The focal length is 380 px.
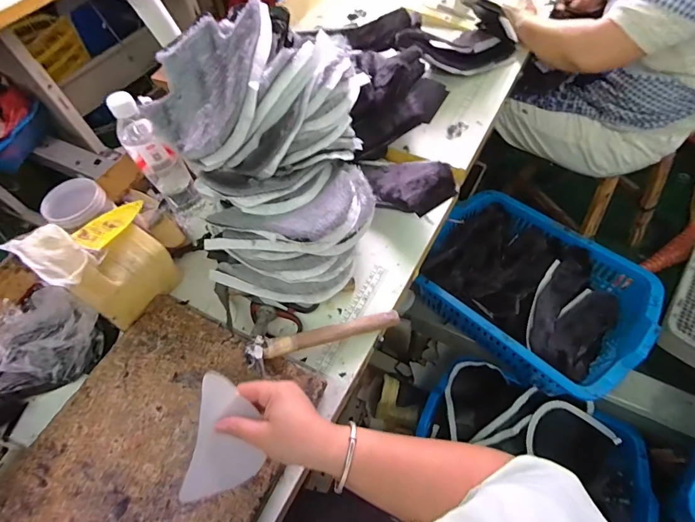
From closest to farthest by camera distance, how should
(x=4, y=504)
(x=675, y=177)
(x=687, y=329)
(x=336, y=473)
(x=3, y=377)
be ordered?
(x=336, y=473)
(x=4, y=504)
(x=3, y=377)
(x=687, y=329)
(x=675, y=177)

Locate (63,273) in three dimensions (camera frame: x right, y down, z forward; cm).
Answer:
(-31.3, 1.4, 41.8)

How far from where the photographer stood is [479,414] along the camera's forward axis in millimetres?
979

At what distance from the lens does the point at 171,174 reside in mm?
650

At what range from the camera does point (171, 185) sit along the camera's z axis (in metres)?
0.659

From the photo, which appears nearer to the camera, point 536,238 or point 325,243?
point 325,243

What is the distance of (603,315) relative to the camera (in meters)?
0.954

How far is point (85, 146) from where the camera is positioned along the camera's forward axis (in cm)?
167.3

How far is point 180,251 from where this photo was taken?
638mm

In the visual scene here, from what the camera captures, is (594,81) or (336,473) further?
(594,81)

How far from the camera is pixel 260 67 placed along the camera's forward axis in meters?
0.453

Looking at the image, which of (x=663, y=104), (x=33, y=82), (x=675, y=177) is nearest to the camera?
(x=663, y=104)

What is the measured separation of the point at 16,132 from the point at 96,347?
1.336m

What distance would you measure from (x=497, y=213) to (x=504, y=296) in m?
0.236

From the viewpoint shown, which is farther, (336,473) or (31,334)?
(31,334)

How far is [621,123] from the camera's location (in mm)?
870

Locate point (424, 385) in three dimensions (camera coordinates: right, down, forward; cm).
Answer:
(21.9, 35.4, 107.6)

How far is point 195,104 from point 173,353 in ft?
1.101

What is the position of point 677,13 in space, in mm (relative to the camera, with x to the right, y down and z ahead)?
(526, -394, 603)

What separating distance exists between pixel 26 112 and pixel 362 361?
1.630m

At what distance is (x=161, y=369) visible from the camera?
1.669 feet

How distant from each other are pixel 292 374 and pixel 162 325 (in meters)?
0.209

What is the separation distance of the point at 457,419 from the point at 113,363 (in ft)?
2.679
